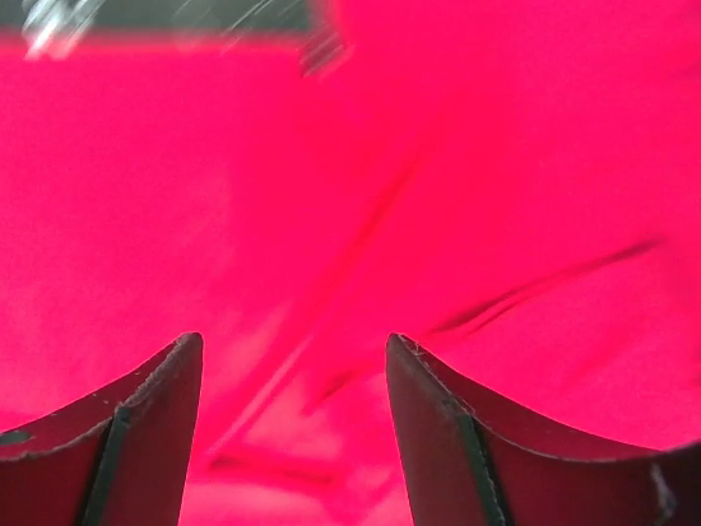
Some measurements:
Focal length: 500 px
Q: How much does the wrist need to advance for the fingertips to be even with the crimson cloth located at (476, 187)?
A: around 91 millimetres
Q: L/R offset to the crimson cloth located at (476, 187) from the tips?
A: 80 millimetres right
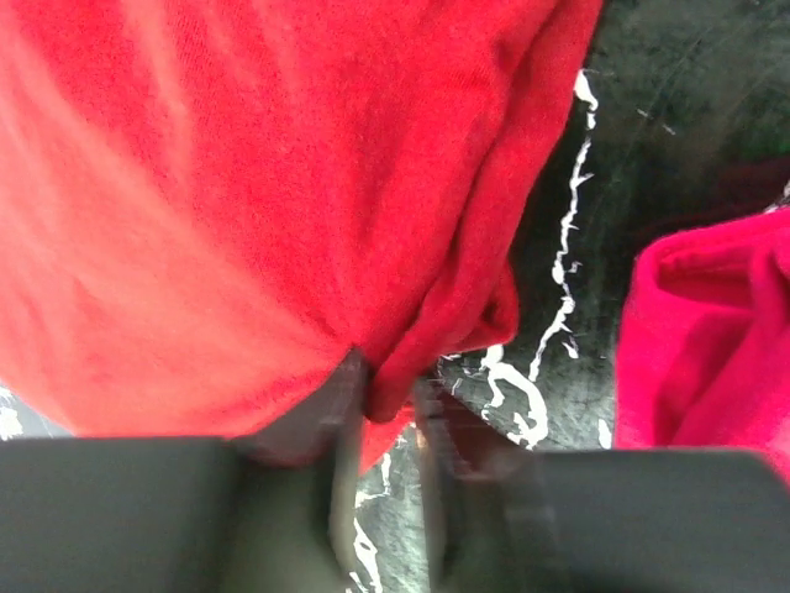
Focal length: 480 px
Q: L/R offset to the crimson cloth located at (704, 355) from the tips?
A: 62 millimetres right
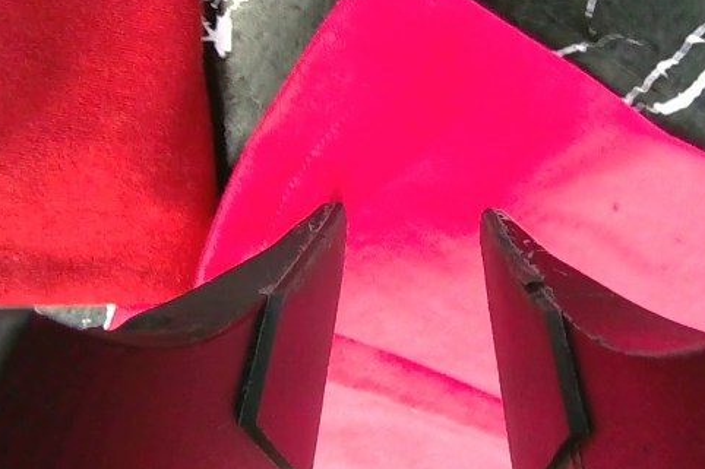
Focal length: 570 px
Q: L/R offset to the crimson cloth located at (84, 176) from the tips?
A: 70 millimetres left
